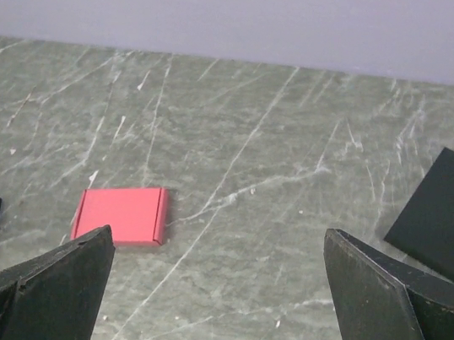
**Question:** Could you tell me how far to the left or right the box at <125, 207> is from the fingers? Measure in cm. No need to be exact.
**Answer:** 15 cm left

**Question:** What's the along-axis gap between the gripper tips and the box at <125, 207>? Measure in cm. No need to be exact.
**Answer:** 24 cm

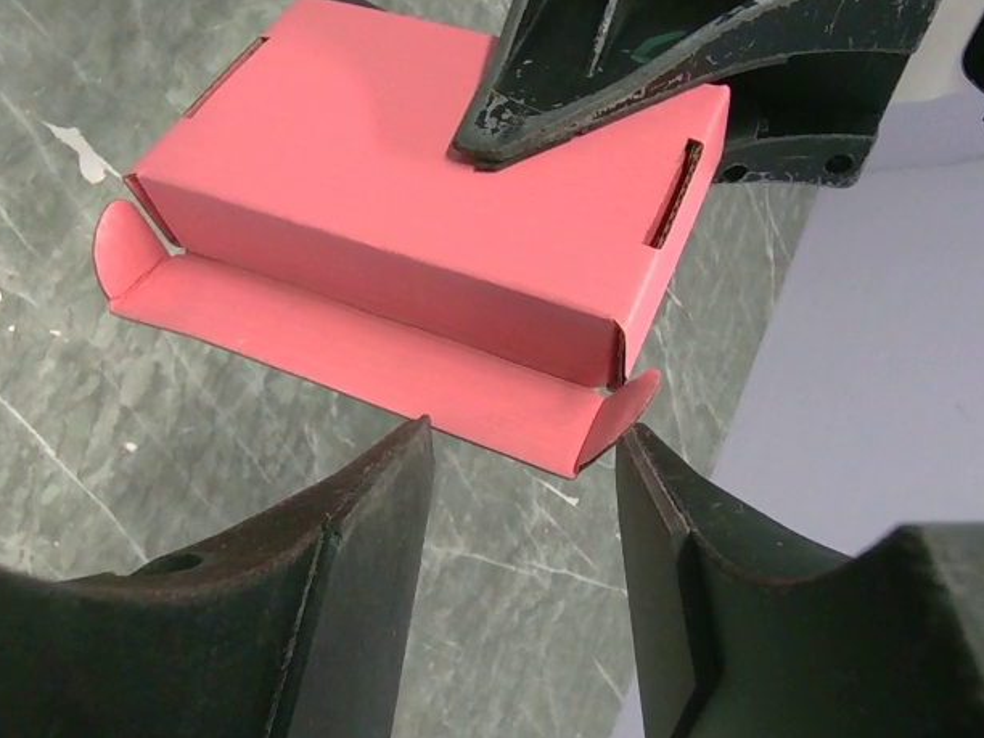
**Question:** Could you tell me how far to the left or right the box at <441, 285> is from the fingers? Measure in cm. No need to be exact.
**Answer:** 2 cm left

